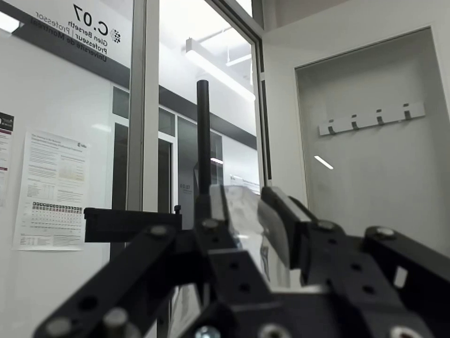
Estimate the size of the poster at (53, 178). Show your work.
Physical span ~ 84.6 cm
Endpoints: (47, 250), (58, 135)
Span in the image = sqrt((58 - 47)**2 + (250 - 135)**2) = 116 px
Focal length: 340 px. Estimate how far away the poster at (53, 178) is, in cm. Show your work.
Distance from the camera = focal length * physical span / span in the image = 340 * 84.6 / 116 = 248.0 cm
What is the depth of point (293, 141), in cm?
217.5
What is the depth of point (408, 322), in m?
0.08
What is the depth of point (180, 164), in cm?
412.6
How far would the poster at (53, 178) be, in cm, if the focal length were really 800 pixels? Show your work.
Distance from the camera = focal length * physical span / span in the image = 800 * 84.6 / 116 = 583.4 cm
